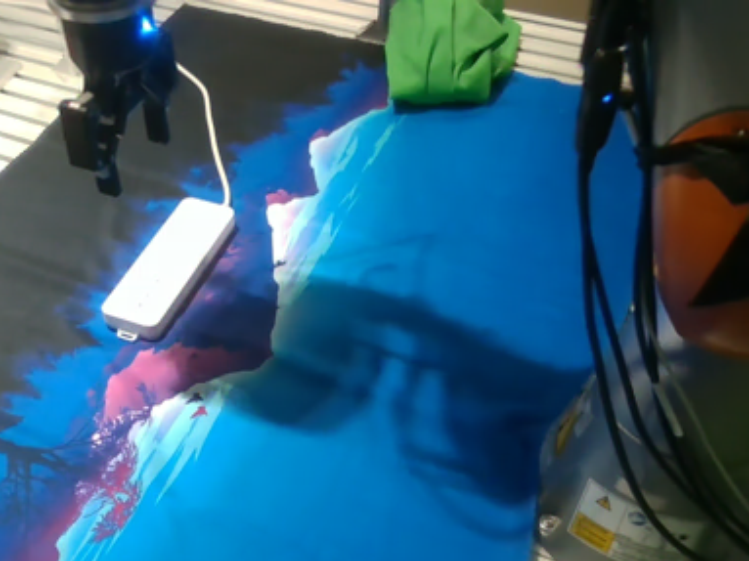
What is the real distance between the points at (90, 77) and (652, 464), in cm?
52.7
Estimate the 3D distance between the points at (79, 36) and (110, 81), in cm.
4.6
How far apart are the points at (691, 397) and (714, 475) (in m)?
0.06
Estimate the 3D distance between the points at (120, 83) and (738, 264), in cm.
48.7
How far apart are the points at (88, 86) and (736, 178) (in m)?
0.48
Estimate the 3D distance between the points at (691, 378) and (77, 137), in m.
0.49
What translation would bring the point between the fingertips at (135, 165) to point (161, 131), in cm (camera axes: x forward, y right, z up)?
1.5, 2.2, 3.4
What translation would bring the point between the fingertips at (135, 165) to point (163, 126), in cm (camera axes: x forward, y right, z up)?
0.8, 2.4, 3.8
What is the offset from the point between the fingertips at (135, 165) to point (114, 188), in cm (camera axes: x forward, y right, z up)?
-3.7, -1.4, -2.8
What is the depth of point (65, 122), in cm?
72.7
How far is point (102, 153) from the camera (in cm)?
76.0
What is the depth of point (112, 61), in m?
0.71
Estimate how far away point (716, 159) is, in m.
0.47
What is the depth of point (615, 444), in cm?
68.9
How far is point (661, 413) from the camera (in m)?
0.66
